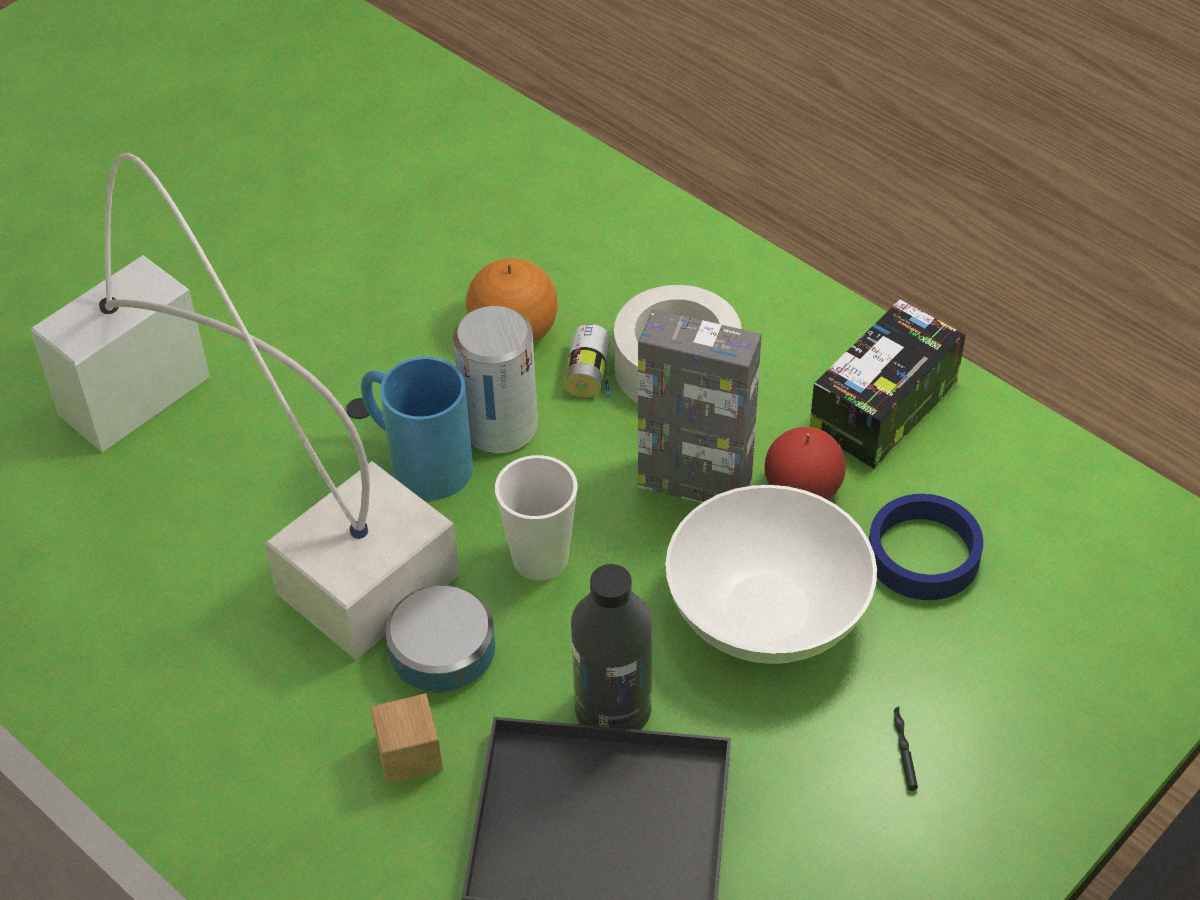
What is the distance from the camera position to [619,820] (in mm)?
1494

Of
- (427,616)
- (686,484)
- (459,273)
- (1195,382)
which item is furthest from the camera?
(1195,382)

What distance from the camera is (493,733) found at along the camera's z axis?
1.526 meters

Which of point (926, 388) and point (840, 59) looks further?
point (840, 59)

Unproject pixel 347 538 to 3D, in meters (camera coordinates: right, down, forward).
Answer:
(-0.200, 0.070, 1.584)

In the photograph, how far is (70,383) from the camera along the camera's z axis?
66.51 inches

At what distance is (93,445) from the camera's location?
174.6 centimetres

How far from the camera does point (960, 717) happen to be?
5.090ft

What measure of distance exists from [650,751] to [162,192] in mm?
562

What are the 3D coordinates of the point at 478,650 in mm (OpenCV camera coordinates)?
(-95, 156, 1558)

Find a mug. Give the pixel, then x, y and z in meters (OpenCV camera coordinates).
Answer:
[424, 441], at (-0.144, -0.007, 1.642)

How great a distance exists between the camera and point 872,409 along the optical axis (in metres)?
1.675

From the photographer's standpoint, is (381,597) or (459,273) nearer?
(381,597)

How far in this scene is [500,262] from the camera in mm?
1782

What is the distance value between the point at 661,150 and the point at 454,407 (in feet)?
4.705

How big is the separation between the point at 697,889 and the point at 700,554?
0.953 feet

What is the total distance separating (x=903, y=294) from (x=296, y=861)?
154.6cm

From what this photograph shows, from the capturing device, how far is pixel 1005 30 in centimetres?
316.0
